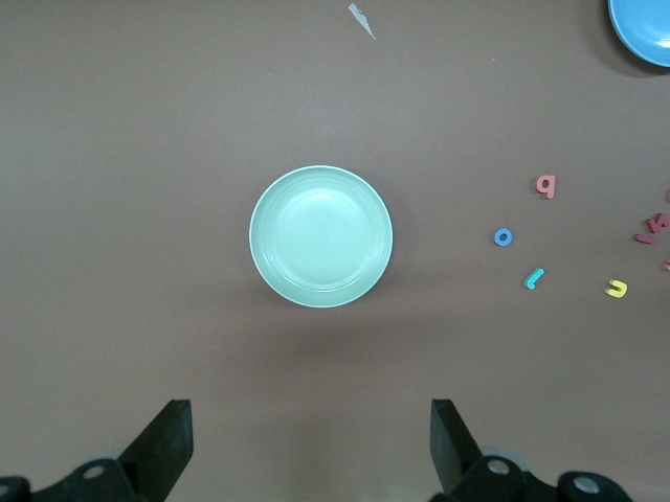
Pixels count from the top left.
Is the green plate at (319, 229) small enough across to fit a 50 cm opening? yes
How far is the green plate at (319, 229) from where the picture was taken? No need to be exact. Its depth is about 23 in.
